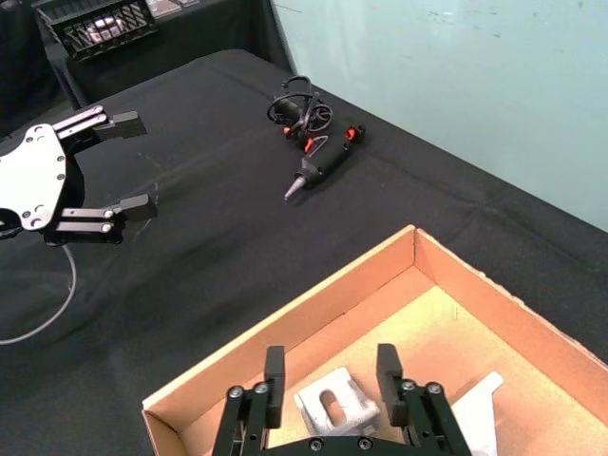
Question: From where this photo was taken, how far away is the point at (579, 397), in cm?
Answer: 20.0

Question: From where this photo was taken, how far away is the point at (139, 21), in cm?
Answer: 88.6

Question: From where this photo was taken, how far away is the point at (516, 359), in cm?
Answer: 22.3

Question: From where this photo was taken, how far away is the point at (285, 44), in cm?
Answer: 112.0

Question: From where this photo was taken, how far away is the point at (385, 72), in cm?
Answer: 81.4

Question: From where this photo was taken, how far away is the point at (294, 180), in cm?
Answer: 38.3

